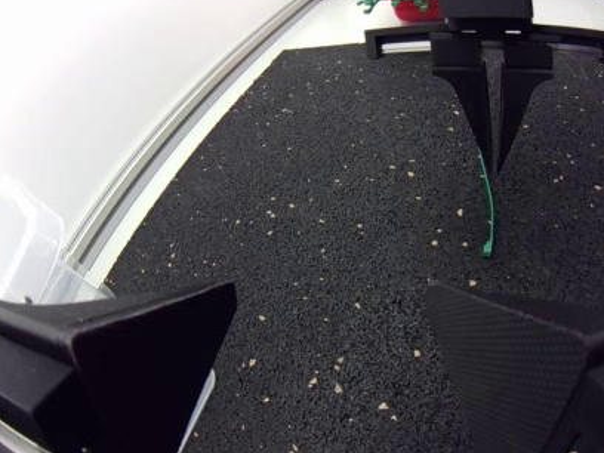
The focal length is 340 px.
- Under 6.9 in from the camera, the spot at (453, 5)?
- yes
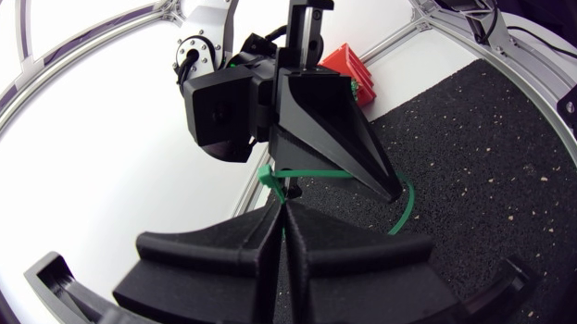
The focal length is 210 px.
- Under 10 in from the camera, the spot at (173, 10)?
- no
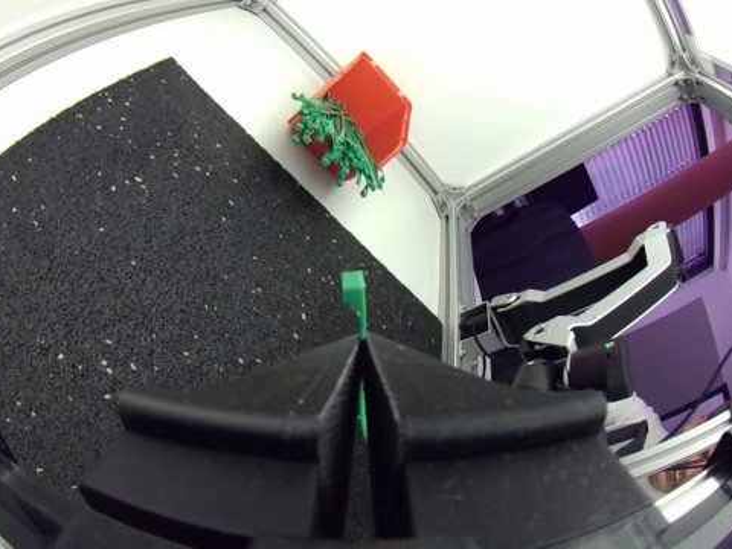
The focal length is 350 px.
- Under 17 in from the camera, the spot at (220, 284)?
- yes
